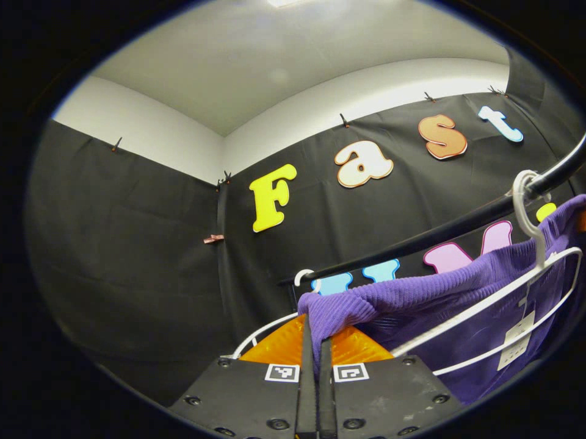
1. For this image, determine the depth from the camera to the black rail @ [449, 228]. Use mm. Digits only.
145
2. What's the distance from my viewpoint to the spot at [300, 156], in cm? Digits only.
93.3
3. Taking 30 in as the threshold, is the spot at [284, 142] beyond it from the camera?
yep
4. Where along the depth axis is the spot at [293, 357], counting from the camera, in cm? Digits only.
7.7
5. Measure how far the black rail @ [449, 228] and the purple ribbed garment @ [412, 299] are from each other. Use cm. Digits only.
9.1
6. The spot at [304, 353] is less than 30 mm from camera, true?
nope
